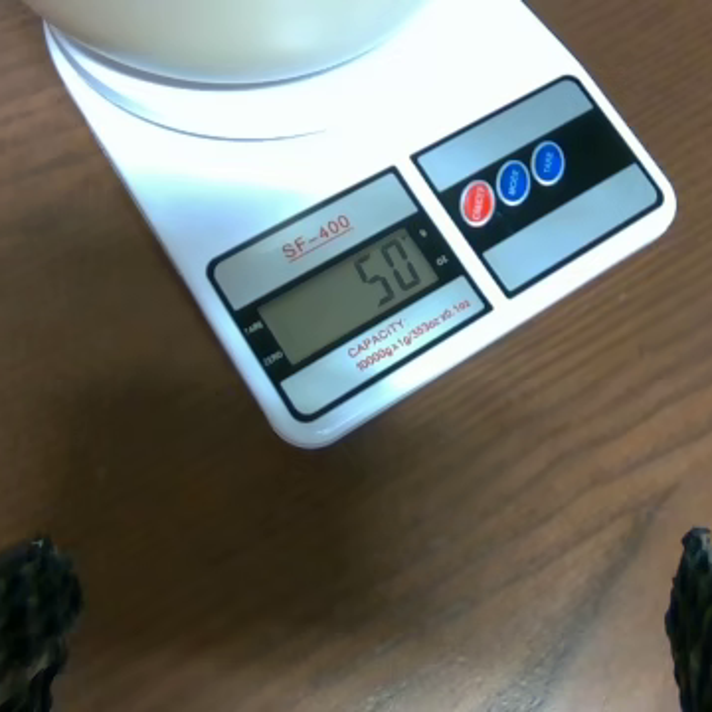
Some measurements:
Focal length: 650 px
[request] Do you know how far the fingertips are from the display @ (370, 283)? Roughly is fine. Reply in plain English.
[reply] The gap from the gripper tips to the display @ (370, 283) is around 11 cm.
[request] What three-part shift, in the hand's frame, reaches the white digital scale @ (388, 198)? Roughly is fine. Reply in plain English.
[reply] The fingertips will meet the white digital scale @ (388, 198) after a gripper-frame move of 0 cm to the right, 3 cm up and 13 cm forward.
